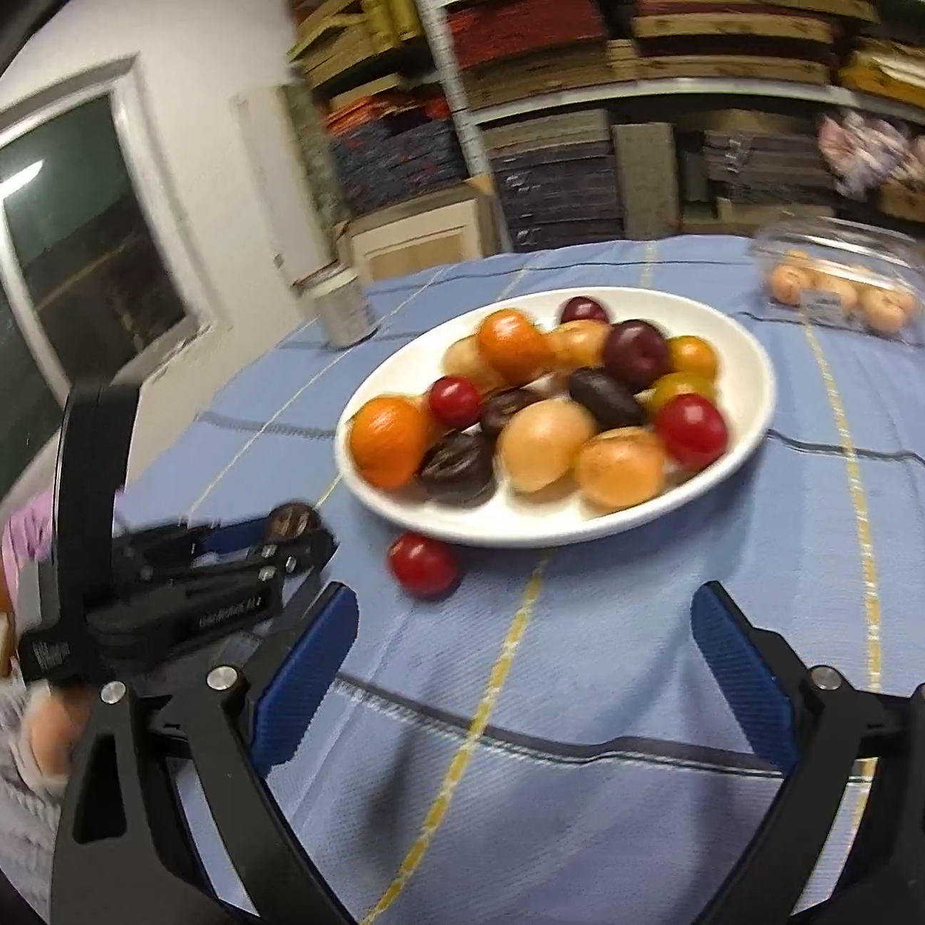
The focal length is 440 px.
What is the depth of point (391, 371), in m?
0.306
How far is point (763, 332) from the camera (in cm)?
30.0
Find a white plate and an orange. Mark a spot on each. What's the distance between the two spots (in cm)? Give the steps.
White plate: at (749, 358), depth ≈ 22.5 cm
Orange: at (512, 341), depth ≈ 23.5 cm
Difference in the image plane ≈ 13.8 cm
Depth difference = 23.5 − 22.5 = 1.0 cm
Total distance = √(difference in the image plane² + depth difference²) = √(13.8² + 1.0²) = 13.8 cm
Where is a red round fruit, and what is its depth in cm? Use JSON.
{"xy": [690, 425], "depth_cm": 16.9}
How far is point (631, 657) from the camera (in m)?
0.151
